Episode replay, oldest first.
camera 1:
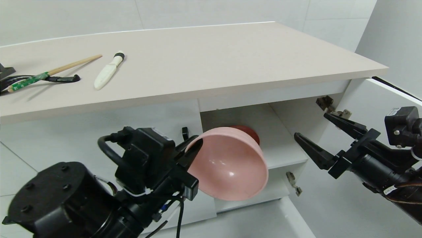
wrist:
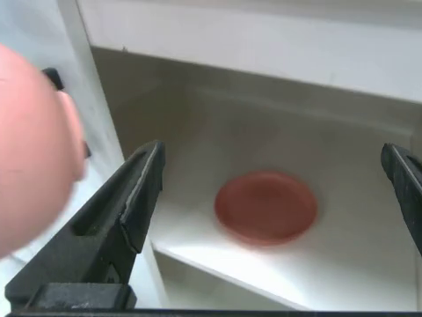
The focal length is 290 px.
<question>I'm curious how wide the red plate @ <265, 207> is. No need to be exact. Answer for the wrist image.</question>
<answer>The red plate @ <265, 207>: about 0.17 m.</answer>
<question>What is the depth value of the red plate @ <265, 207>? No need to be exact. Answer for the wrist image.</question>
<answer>Roughly 0.48 m from the viewpoint.</answer>
